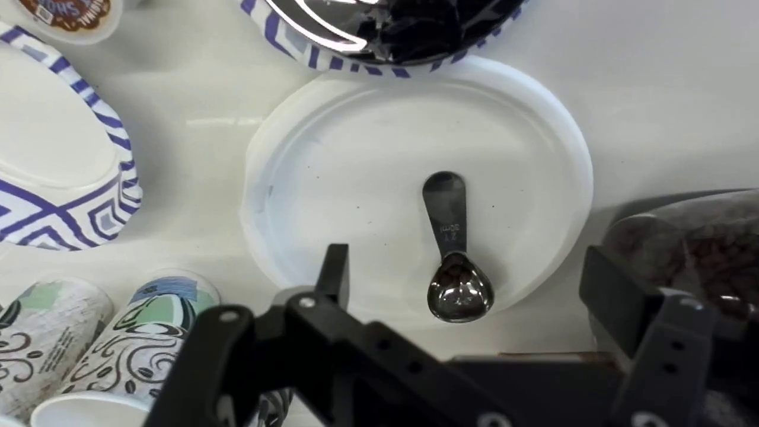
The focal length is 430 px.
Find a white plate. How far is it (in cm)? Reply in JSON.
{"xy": [332, 160], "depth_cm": 27.7}
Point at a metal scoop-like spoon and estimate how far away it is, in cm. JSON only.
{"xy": [447, 214], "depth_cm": 29.7}
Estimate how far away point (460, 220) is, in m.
0.300
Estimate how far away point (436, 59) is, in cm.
19.7
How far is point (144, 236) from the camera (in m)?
0.312
